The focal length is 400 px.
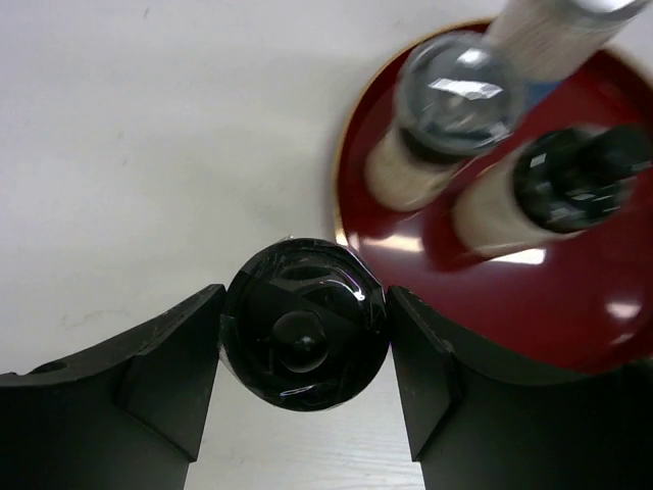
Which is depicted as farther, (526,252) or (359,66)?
(359,66)

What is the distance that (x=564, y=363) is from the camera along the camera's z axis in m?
0.31

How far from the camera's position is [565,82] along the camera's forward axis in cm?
34.4

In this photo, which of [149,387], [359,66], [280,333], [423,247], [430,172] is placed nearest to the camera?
[149,387]

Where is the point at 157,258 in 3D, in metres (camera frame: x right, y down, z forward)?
(-0.127, 0.006, 0.312)

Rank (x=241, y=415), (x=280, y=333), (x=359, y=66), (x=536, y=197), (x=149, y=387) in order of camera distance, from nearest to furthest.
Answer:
1. (x=149, y=387)
2. (x=280, y=333)
3. (x=536, y=197)
4. (x=241, y=415)
5. (x=359, y=66)

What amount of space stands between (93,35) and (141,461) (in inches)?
14.82

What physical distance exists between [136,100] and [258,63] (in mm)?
107

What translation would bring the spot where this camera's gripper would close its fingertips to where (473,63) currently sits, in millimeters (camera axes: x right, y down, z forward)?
(82, -109, 47)

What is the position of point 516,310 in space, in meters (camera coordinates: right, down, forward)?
(0.157, 0.048, 0.314)

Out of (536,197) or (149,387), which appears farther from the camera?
(536,197)

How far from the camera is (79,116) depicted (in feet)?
1.07

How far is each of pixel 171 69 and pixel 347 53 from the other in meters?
0.15

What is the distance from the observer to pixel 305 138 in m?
0.33

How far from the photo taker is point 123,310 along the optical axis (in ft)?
1.00

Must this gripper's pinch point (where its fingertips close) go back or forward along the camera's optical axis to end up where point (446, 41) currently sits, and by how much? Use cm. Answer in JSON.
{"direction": "forward", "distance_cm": 4.8}

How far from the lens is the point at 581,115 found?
0.34m

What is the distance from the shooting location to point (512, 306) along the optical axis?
0.31 meters

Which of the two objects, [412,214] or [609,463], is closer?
[609,463]

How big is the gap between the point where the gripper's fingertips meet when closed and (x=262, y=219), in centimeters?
18.0

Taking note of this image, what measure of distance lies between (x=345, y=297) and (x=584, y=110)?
13.02 inches

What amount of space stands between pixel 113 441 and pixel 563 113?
396mm

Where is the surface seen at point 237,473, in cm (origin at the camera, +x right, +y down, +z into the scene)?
(-6.0, 16.4, 29.1)

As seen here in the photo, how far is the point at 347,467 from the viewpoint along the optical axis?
29.5 centimetres

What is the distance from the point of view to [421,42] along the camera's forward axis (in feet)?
1.04

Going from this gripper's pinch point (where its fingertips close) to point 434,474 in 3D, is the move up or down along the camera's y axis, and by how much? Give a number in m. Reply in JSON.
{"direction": "down", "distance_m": 0.036}

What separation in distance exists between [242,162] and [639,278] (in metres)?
0.34
